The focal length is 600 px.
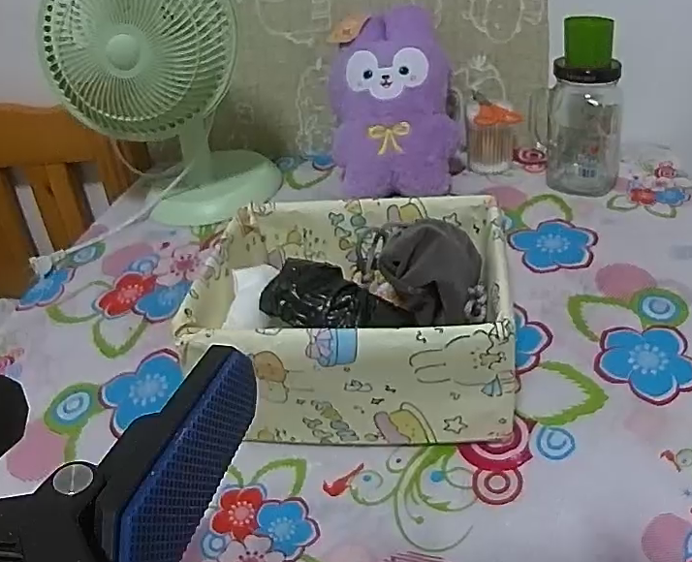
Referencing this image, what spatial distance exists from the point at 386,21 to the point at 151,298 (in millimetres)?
398

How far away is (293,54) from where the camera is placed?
0.711 m

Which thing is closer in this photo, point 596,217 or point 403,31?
point 596,217

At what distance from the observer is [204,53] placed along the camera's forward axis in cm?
52.7

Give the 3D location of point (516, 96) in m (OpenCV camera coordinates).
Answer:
(0.206, -0.226, 0.685)

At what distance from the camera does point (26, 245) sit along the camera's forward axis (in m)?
0.969

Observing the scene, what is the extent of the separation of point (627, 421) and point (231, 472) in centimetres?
25.6

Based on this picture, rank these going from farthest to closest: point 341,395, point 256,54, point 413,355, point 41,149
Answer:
point 41,149 > point 256,54 > point 341,395 > point 413,355

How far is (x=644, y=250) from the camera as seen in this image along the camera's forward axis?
1.623 ft

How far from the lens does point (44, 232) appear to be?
95.7 cm

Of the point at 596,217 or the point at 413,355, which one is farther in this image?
the point at 596,217

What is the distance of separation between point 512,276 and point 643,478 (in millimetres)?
228

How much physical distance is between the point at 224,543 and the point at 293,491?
5.5 centimetres

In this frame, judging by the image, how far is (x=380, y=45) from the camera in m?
0.625

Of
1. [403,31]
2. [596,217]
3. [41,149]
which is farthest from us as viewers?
[41,149]

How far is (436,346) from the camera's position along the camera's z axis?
30.9 cm

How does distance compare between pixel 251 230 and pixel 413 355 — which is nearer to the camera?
pixel 413 355

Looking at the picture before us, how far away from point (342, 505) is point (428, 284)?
14.4cm

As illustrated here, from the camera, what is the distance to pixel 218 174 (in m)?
0.708

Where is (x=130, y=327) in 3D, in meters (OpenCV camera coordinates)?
(-0.195, 0.046, 0.514)

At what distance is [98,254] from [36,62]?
37.8 cm

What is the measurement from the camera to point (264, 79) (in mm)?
737

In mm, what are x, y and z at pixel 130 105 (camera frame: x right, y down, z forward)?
(-219, -162, 545)
